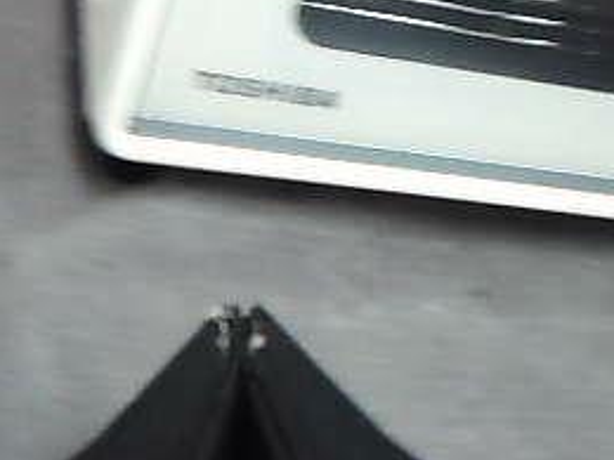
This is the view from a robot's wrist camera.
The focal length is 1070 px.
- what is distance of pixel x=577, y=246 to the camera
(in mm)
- Approx. 363 mm
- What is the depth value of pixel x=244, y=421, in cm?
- Approx. 11 cm
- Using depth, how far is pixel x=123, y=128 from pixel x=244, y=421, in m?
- Approx. 0.18 m
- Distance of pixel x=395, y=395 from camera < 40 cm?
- Yes
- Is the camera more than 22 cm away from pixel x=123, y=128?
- Yes
